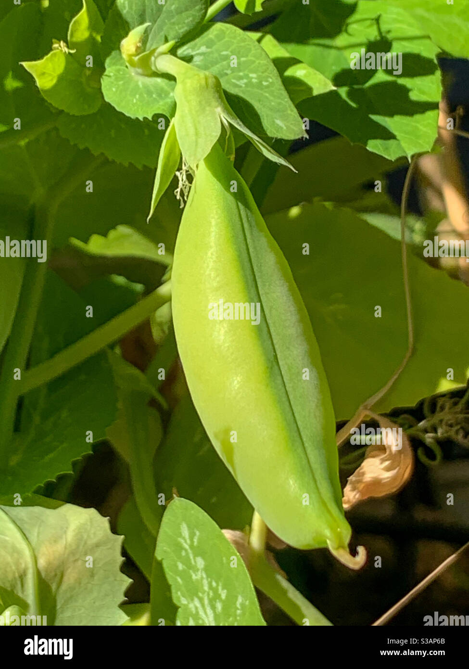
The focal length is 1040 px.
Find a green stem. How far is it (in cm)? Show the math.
Position in the image: (94, 340)
Edge pixels: (18, 392), (169, 289)
Span in the image = sqrt((169 - 18)^2 + (392 - 289)^2) = 183 px
Physical span: about 3.7 cm
Distance from the camera = focal length * physical span / span in the image = 1040 * 3.7 / 183 = 21.0 cm
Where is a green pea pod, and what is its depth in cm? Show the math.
Position in the image: (256, 361)
Edge pixels: (198, 167), (349, 565)
Span in the image = sqrt((349 - 198)^2 + (565 - 167)^2) = 426 px
Physical span: about 6.9 cm
Distance from the camera = focal length * physical span / span in the image = 1040 * 6.9 / 426 = 16.8 cm
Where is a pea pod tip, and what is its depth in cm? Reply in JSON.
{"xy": [350, 558], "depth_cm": 16.3}
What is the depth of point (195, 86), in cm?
16.5
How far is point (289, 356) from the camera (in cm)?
16.8
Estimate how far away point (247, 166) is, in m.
0.209
